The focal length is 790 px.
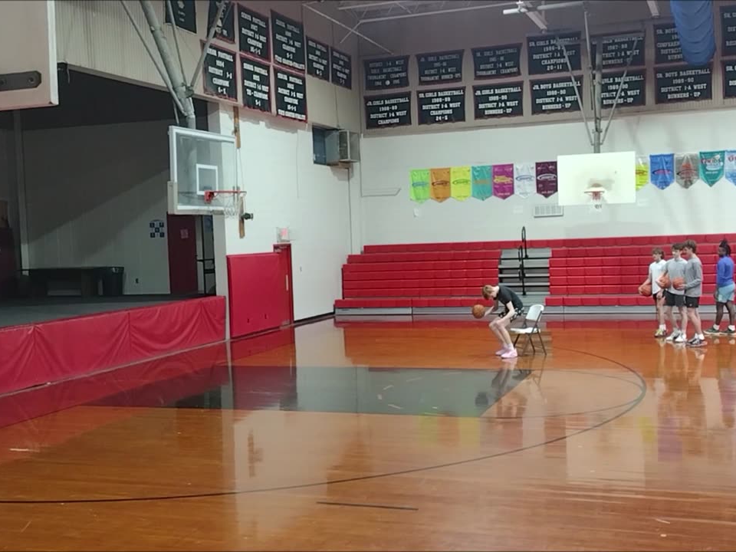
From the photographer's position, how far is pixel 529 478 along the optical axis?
19.8 ft

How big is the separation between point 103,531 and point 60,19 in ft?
29.0

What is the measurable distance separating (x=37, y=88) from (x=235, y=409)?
602 centimetres

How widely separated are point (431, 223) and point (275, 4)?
7.24m

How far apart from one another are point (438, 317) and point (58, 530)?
565 inches

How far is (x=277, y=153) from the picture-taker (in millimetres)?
18036

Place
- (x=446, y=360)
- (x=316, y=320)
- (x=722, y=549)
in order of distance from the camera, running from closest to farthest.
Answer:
(x=722, y=549) < (x=446, y=360) < (x=316, y=320)

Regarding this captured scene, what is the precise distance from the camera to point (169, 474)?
6.63 metres

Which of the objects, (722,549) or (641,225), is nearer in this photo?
(722,549)

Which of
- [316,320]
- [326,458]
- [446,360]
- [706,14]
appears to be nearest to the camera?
[326,458]

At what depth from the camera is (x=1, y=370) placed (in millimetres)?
10562

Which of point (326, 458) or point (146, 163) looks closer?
point (326, 458)

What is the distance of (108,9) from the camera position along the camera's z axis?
1281cm

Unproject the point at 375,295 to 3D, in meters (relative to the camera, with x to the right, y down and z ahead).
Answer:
(0.20, 0.51, 20.84)

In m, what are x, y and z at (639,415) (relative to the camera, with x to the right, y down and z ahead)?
(2.73, 1.40, 7.90)

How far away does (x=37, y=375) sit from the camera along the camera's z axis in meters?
11.2

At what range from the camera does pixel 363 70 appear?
2194 centimetres

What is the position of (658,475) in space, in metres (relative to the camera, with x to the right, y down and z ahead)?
(2.18, 1.50, 5.89)

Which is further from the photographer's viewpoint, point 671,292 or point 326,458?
point 671,292

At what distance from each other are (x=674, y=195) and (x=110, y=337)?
1408 cm

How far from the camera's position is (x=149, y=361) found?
1342 centimetres

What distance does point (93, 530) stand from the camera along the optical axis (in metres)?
5.34

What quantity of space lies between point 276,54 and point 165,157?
15.2ft
